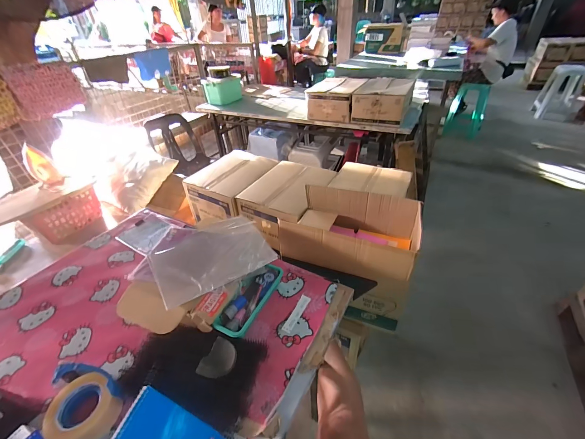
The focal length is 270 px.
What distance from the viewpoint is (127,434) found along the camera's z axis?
0.387 metres

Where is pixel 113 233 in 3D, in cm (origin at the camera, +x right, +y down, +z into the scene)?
(-64.4, 5.0, 98.3)

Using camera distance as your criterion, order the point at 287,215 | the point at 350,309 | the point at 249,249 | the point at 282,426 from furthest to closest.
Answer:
the point at 287,215 > the point at 350,309 > the point at 249,249 > the point at 282,426

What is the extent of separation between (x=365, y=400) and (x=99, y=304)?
41.69 inches

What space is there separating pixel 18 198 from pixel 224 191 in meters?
1.104

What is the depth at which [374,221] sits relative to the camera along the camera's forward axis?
1053 millimetres

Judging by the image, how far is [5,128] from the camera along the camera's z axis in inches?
52.97

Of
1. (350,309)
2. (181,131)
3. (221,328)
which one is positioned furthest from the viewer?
(181,131)

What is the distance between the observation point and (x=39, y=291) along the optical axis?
79.7 cm

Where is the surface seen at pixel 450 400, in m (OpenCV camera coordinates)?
(0.694, 0.795, 1.200)

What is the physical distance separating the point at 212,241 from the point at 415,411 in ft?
3.400

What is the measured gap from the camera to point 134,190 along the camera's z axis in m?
1.657

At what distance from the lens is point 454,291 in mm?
1696

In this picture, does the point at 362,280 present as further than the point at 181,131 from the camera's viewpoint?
No

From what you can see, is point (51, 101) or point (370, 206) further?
point (51, 101)

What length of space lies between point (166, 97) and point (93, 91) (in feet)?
1.613

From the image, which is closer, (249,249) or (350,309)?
(249,249)

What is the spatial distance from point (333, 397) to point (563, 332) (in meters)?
1.278

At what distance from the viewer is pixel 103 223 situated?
1.627 m

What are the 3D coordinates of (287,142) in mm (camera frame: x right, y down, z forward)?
(-39, -626, 2226)

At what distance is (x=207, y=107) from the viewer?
2.278 metres

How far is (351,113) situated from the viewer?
1.693 meters

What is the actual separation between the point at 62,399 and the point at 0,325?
39.5 cm
